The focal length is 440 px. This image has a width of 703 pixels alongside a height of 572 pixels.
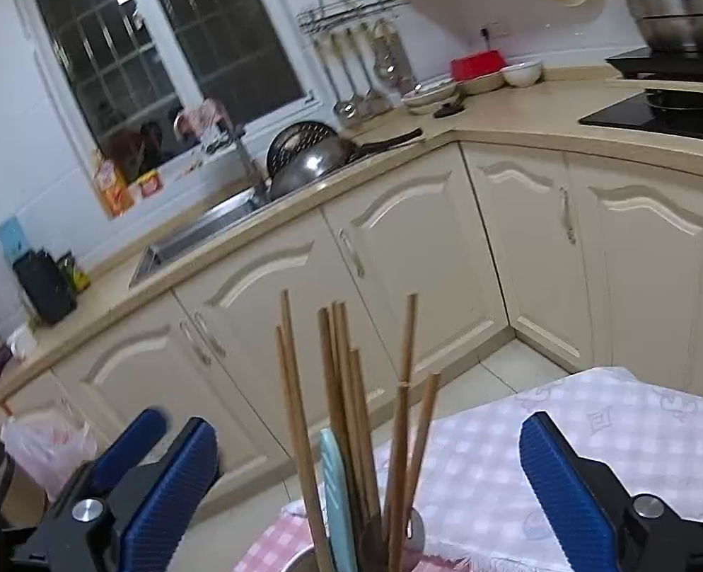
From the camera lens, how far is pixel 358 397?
21.0 centimetres

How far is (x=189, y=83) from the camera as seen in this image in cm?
144.3

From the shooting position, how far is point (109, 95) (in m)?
1.36

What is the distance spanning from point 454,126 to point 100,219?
1250mm

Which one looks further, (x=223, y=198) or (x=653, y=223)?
(x=223, y=198)

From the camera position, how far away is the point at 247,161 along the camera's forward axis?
1399mm

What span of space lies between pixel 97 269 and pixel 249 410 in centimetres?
81.2

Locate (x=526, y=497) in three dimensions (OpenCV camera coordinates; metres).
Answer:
(0.139, 0.168, 0.299)

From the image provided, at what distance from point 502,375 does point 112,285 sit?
50.28 inches

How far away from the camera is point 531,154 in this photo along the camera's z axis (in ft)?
2.95

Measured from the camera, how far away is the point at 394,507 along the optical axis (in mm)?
181

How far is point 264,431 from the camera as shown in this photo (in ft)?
4.10

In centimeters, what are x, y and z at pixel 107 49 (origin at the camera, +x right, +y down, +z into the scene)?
(-92.8, -89.7, 129.0)

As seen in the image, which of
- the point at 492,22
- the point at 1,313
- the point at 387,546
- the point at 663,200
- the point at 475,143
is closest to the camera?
the point at 387,546

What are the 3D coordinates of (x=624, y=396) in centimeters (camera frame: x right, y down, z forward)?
(24.7, 9.8, 33.1)

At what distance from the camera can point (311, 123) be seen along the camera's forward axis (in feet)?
4.40

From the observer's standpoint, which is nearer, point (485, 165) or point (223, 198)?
point (485, 165)

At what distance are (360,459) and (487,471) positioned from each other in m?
0.19

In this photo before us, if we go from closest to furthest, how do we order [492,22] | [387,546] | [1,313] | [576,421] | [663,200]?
[387,546] < [576,421] < [663,200] < [1,313] < [492,22]

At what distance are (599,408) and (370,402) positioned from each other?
105.1 cm

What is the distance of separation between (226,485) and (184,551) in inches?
11.98

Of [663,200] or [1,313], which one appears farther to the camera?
[1,313]

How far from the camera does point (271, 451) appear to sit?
128.5cm
